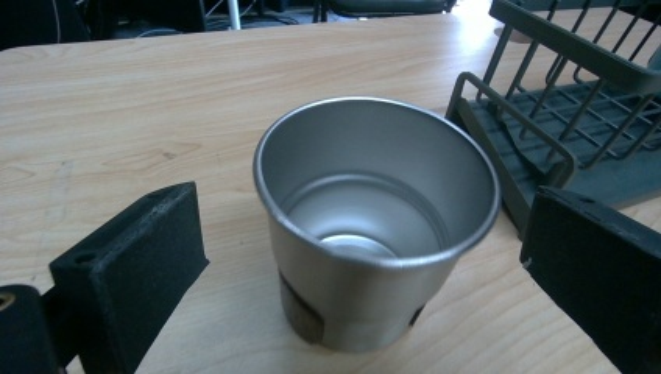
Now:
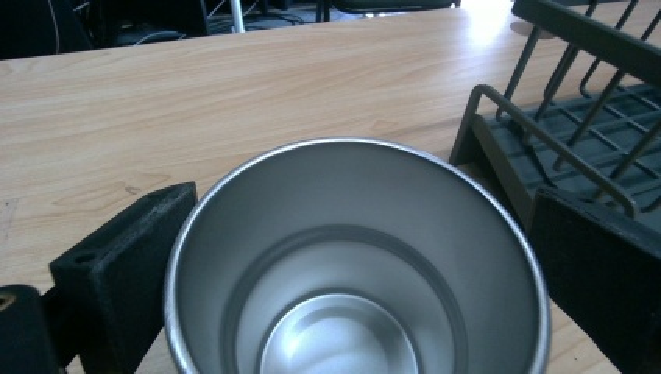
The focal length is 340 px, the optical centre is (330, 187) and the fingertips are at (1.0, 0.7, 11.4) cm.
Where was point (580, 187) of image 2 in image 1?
[542, 155]
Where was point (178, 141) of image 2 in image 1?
[205, 117]
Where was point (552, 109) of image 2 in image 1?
[522, 95]
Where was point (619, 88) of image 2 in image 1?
[578, 81]
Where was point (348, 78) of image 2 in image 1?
[350, 70]
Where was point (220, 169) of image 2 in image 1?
[244, 140]
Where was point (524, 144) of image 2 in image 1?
[498, 120]
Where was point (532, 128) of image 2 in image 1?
[504, 106]
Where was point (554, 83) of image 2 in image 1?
[521, 70]
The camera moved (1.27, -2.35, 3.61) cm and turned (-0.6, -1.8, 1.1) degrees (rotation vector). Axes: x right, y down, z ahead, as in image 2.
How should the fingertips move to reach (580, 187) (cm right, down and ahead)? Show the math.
In image 1: (542, 155)
Lens distortion: small
Corrected for the turn = (542, 155) rotated by (0.6, 1.8, -1.1) degrees = (557, 146)
Disparity in y = 146 − 187 = -41 px
Pixels from centre = 146 − 187 = -41 px
Depth = (focal length × move down − pixels from centre × move ahead) ÷ disparity = (340 × (-2.35) − (-41) × 3.61) ÷ (-41) = (-799 − (-148.01)) ÷ (-41) = -650.99 ÷ (-41) = 15.9 cm
Right of the camera = (x − centre x) × depth ÷ focal length = (580 − 330) × 15.9 ÷ 340 = 11.7 cm
Down from the camera = (y − centre y) × depth ÷ focal length = (187 − 187) × 15.9 ÷ 340 = 0.0 cm
From the fingertips = (right, down, depth) − fingertips = (11.7, 0.0, 15.9) − (1.0, 0.7, 11.4) = (10.7, -0.7, 4.5) cm
Between the fingers? no
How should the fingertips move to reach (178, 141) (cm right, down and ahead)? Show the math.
In image 1: (205, 117)
Lens distortion: small
Corrected for the turn = (205, 117) rotated by (0.6, 1.8, -1.1) degrees = (215, 116)
Disparity in x = 215 − 178 = 37 px
Pixels from centre = 215 − 330 = -115 px
Depth = (focal length × move right − pixels from centre × move ahead) ÷ disparity = (340 × 1.27 − (-115) × 3.61) ÷ 37 = (431.8 − (-415.15)) ÷ 37 = 846.95 ÷ 37 = 22.9 cm
Right of the camera = (x − centre x) × depth ÷ focal length = (178 − 330) × 22.9 ÷ 340 = -10.2 cm
Down from the camera = (y − centre y) × depth ÷ focal length = (141 − 187) × 22.9 ÷ 340 = -3.1 cm
From the fingertips = (right, down, depth) − fingertips = (-10.2, -3.1, 22.9) − (1.0, 0.7, 11.4) = (-11.2, -3.8, 11.5) cm
Between the fingers? no
